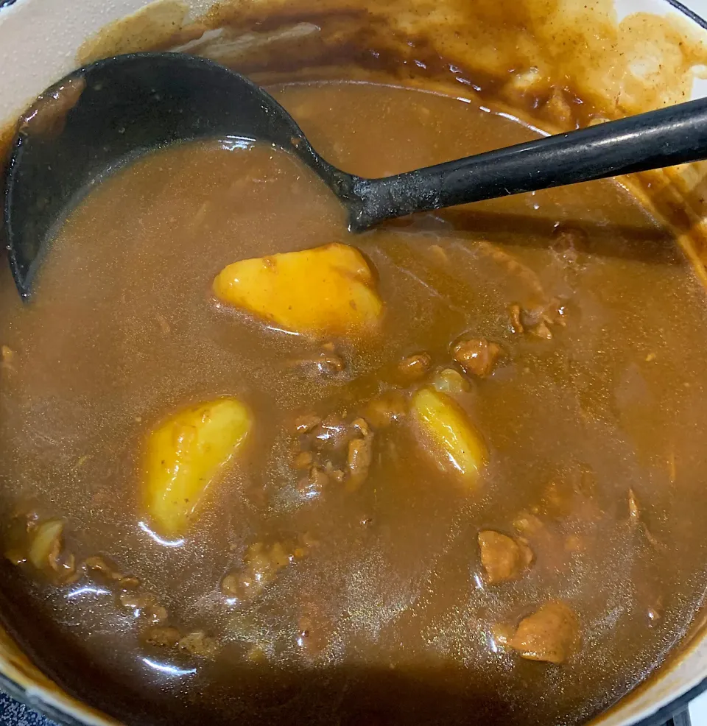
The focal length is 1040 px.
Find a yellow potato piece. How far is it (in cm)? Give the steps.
Pixel: (306, 290)
Endpoints: (213, 281), (380, 299)
Span in the image = sqrt((380 - 213)^2 + (299 - 281)^2) = 168 px
Real span: about 4.8 cm
Distance from the camera = focal length * real span / span in the image = 1040 * 4.8 / 168 = 29.7 cm
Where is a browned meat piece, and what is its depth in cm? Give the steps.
Pixel: (548, 634)
Endpoints: (514, 649), (577, 619)
Span in the image = sqrt((577 - 514)^2 + (649 - 619)^2) = 70 px
Real span: about 1.8 cm
Distance from the camera = focal length * real span / span in the image = 1040 * 1.8 / 70 = 26.7 cm
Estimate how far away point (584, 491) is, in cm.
28.5
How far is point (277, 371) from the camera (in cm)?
29.4
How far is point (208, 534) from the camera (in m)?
0.275
